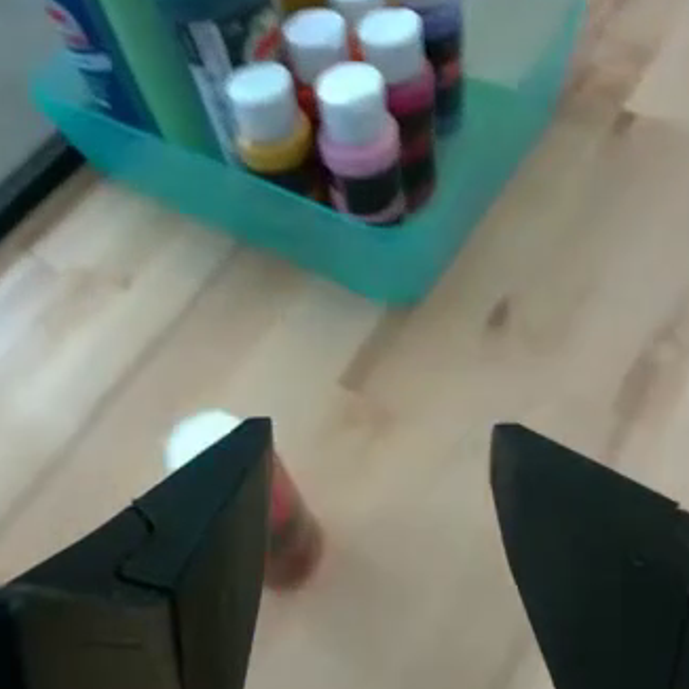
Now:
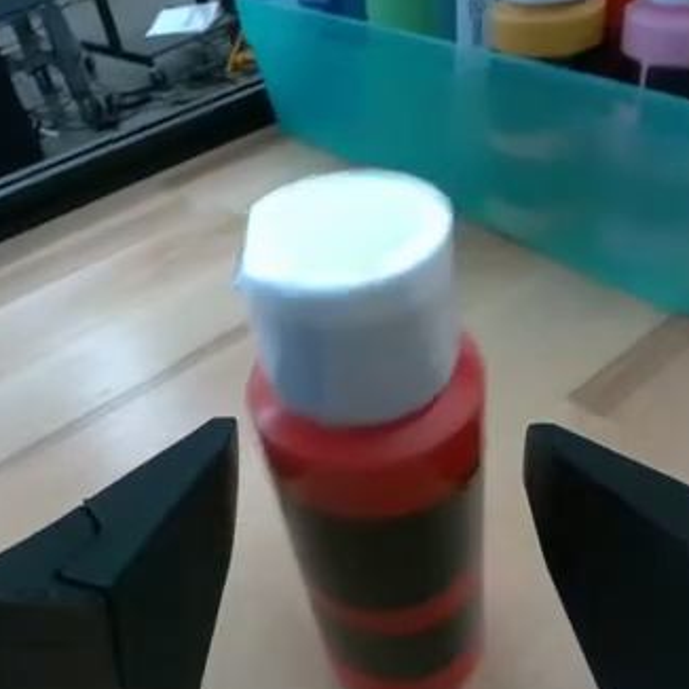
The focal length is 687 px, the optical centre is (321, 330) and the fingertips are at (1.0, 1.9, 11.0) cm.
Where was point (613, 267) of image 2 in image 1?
[350, 282]
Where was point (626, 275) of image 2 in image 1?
[358, 286]
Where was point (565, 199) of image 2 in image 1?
[311, 249]
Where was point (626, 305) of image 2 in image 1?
[362, 305]
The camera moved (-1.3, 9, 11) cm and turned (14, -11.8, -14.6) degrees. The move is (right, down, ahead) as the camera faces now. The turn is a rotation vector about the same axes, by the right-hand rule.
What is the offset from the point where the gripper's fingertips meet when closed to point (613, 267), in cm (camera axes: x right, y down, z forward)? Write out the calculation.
In image 1: (350, 282)
Lens distortion: small
With the camera's turn undone = (350, 282) rotated by (-14, 11.8, 14.6) degrees = (485, 479)
Shift in y = 479 - 267 = 212 px
Pixels from centre = 479 - 330 = 149 px
Depth = (focal length · move down - pixels from centre · move ahead) / shift = (687 · 9 - 149 · 11) / 212 = (6183 - 1639) / 212 = 4544 / 212 = 21.4 cm
Right of the camera = (x - centre x) · depth / focal length = (613 - 321) · 21.4 / 687 = 9.1 cm
Down from the camera = (y - centre y) · depth / focal length = (267 - 330) · 21.4 / 687 = -2.0 cm
From the fingertips = (right, down, depth) - fingertips = (9.1, -2.0, 21.4) - (1.0, 1.9, 11.0) = (8.1, -3.9, 10.4) cm
Would closing now pinch that exact spot? no
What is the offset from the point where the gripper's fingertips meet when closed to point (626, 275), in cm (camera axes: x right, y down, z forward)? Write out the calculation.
In image 1: (358, 286)
Lens distortion: small
With the camera's turn undone = (358, 286) rotated by (-14, 11.8, 14.6) degrees = (493, 486)
Shift in y = 486 - 275 = 211 px
Pixels from centre = 486 - 330 = 156 px
Depth = (focal length · move down - pixels from centre · move ahead) / shift = (687 · 9 - 156 · 11) / 211 = (6183 - 1716) / 211 = 4467 / 211 = 21.2 cm
Right of the camera = (x - centre x) · depth / focal length = (626 - 321) · 21.2 / 687 = 9.4 cm
Down from the camera = (y - centre y) · depth / focal length = (275 - 330) · 21.2 / 687 = -1.7 cm
From the fingertips = (right, down, depth) - fingertips = (9.4, -1.7, 21.2) - (1.0, 1.9, 11.0) = (8.4, -3.6, 10.2) cm
Would closing now pinch that exact spot? no
